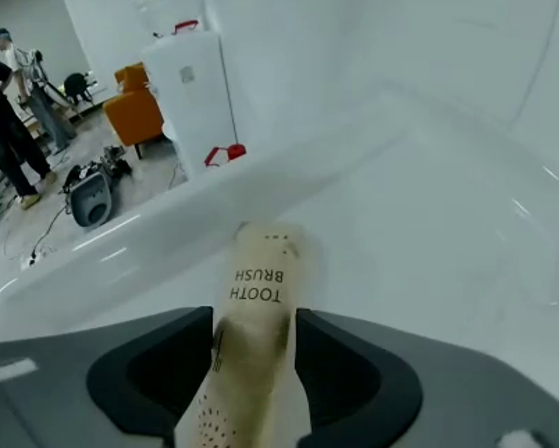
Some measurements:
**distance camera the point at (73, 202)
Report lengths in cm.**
120.9 cm

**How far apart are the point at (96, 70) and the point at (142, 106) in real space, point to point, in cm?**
296.5 cm

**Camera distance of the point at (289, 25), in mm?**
339 mm

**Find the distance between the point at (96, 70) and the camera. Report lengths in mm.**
2296 mm

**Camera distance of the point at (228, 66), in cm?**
65.0 cm

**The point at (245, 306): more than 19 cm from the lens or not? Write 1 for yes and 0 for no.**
0

